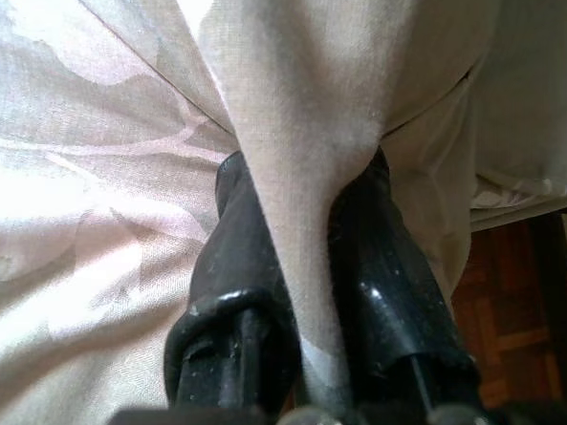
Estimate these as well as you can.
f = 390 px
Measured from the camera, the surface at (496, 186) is 7.9 in away.
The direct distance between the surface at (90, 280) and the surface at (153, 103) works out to 1.8 in.
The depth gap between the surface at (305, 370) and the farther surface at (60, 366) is 0.9 in.
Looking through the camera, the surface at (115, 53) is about 3.5 in away.
